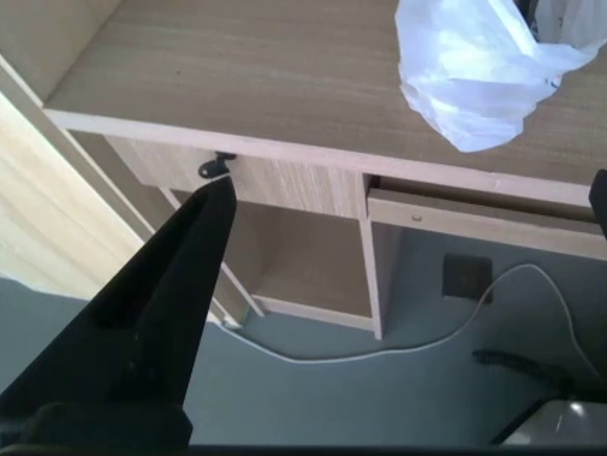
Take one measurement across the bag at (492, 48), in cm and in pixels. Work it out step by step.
Real size ~ 16.9 cm
Opposite edges: (401, 48), (599, 48)
Apparent size = 599 - 401 = 198 px
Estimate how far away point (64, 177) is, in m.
0.554
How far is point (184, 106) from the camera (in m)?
0.455
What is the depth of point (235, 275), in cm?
89.2
